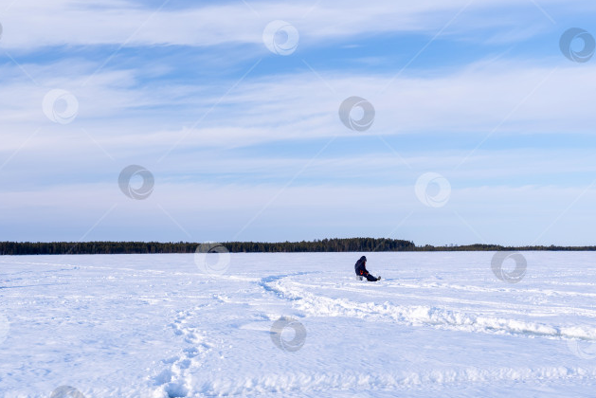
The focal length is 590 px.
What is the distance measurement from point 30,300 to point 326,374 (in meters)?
10.9

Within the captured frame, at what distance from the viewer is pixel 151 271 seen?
30555 mm

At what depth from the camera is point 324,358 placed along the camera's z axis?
323 inches

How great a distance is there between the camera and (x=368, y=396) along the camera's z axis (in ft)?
21.5

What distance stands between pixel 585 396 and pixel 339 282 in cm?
1589

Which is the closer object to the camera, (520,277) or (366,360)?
(366,360)

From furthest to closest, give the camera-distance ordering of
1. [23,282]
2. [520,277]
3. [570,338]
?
[520,277] > [23,282] > [570,338]

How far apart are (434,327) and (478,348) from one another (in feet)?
7.53

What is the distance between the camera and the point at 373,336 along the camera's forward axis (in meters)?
10.1

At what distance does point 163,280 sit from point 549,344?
55.3 ft

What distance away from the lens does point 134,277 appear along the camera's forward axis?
2565 cm

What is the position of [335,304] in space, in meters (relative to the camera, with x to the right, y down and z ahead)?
(0.95, 2.68, 14.95)

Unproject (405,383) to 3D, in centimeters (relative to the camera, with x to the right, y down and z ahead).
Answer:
(130, 224, 722)

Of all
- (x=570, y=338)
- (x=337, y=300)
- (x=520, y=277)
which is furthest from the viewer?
(x=520, y=277)

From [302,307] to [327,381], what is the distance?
711cm

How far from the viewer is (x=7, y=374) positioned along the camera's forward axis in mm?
6978

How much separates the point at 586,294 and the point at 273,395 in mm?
14317

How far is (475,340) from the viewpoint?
32.6ft

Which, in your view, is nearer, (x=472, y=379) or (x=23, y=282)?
(x=472, y=379)

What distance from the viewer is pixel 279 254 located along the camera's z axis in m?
73.3

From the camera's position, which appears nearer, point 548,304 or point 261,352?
point 261,352

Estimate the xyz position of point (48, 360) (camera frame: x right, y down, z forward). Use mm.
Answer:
(-3375, 2191, 7789)

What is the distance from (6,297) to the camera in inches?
637
